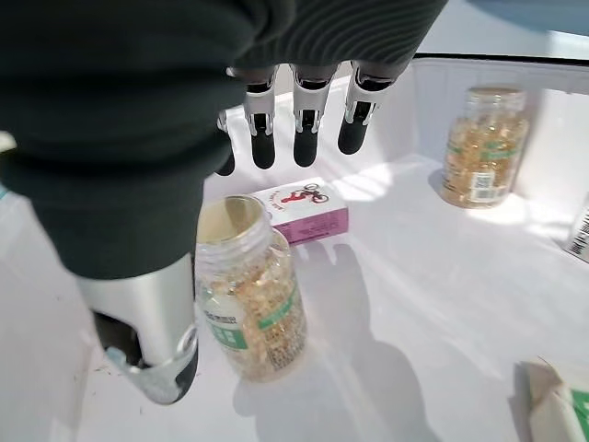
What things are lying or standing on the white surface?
There are two clear jars with pale bits inside, a pink-and-white box, and parts of two other items at the right edge.

Give me the depth of the pink-and-white box at (x=306, y=212).
It's roughly 257 millimeters from the lens.

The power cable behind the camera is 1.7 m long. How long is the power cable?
1.7 m.

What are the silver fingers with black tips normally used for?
Gripping and picking things up.

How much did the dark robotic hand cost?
The photo can't tell me that.

Which of pixel (x=436, y=80) or pixel (x=86, y=424) is the shorter distance from the camera?
Pixel (x=86, y=424) is nearer the lens.

